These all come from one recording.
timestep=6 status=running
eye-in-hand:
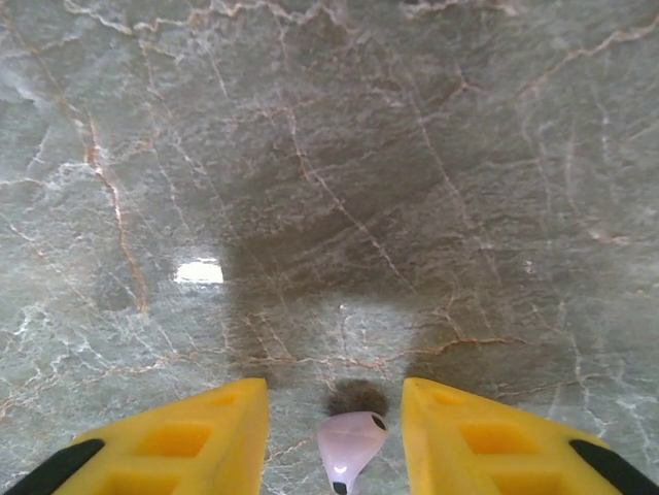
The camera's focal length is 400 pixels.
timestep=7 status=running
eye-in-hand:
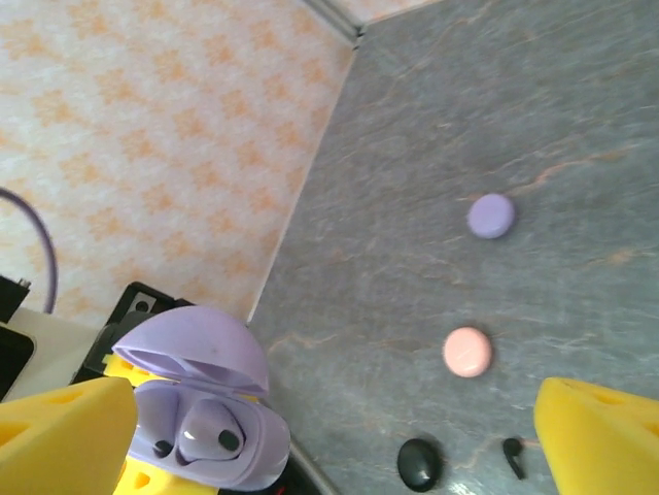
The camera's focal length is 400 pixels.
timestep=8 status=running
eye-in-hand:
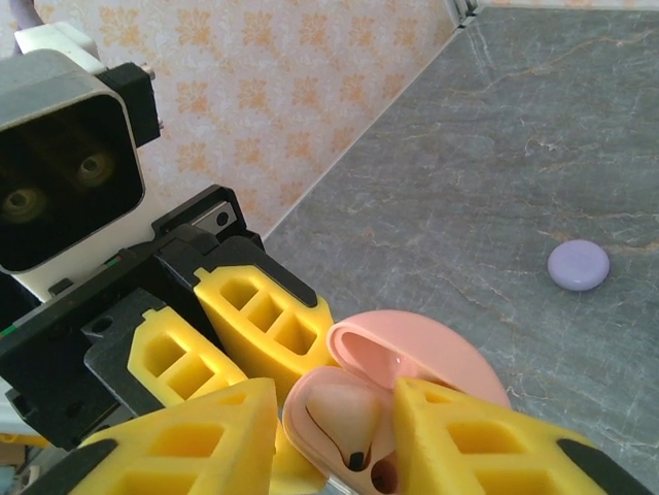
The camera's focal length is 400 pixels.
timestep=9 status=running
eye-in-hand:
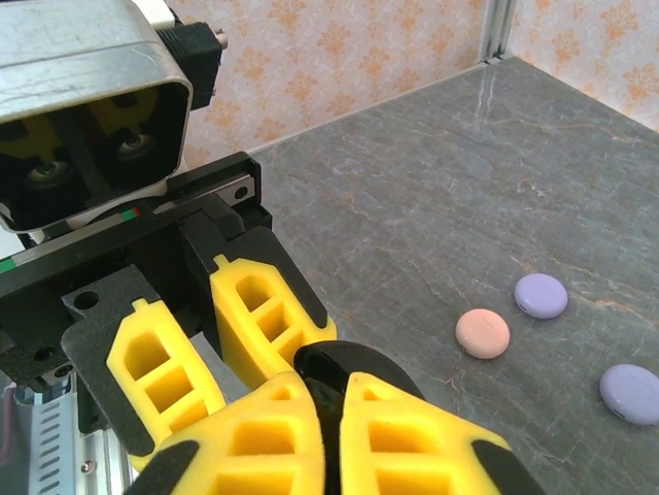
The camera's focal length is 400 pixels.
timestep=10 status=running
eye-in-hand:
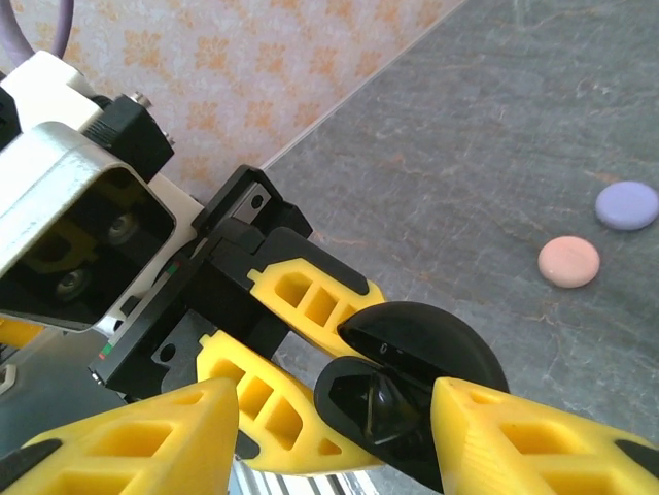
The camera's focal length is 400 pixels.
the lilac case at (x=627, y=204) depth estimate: 36.7 cm
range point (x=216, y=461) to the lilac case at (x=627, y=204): 41.9 cm
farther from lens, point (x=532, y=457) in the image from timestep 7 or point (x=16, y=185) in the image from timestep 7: Point (x=16, y=185) in the image from timestep 7
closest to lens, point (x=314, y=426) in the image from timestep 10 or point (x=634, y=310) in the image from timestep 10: Point (x=314, y=426) in the image from timestep 10
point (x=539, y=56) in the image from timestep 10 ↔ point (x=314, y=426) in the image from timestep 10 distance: 57.8 cm
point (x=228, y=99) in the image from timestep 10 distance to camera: 64.6 cm
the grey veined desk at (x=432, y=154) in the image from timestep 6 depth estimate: 6.7 cm
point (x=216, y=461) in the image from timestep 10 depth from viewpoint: 7.8 cm
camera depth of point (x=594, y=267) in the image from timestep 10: 35.5 cm
